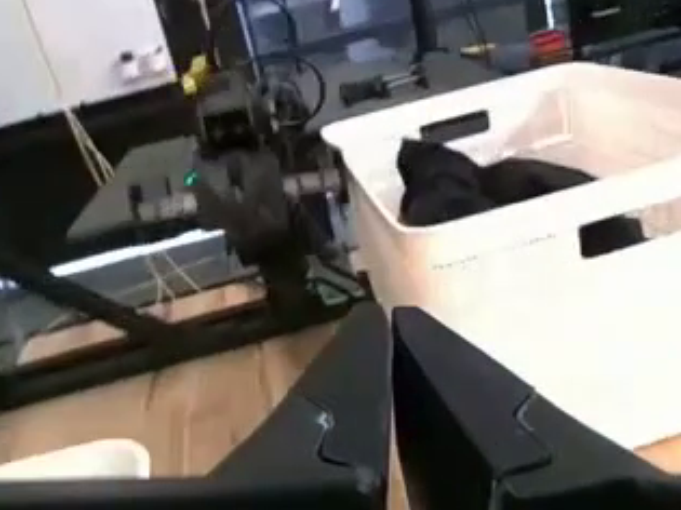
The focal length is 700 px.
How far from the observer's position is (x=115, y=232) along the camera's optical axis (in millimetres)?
1190

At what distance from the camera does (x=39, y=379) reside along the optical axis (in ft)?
2.701

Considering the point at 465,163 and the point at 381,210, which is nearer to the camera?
the point at 381,210

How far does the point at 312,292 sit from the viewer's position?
2.751 feet

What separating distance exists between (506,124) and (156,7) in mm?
2987

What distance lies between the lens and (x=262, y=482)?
0.037 metres

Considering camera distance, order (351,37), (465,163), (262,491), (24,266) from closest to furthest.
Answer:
(262,491), (465,163), (24,266), (351,37)

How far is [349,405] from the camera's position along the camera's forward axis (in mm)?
73

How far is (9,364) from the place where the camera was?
86.0 centimetres

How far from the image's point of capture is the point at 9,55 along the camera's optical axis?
322.2cm

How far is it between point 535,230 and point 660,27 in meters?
2.440

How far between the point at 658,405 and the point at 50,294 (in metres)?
0.599

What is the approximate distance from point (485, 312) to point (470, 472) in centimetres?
38.5

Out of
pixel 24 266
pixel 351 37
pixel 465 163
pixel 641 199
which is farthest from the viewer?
pixel 351 37

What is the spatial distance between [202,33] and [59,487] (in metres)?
3.676

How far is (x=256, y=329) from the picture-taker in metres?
0.822

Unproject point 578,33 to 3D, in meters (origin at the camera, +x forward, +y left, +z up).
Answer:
(2.446, -0.842, 0.787)

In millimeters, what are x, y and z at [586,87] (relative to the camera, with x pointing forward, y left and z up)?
(739, -262, 179)

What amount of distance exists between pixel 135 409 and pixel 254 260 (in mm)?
200

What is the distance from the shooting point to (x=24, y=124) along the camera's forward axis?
335.9 cm

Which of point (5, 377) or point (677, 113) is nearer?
point (677, 113)

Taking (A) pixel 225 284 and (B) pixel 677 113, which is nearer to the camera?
(B) pixel 677 113

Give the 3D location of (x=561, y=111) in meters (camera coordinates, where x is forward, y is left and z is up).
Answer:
(0.786, -0.249, 0.163)
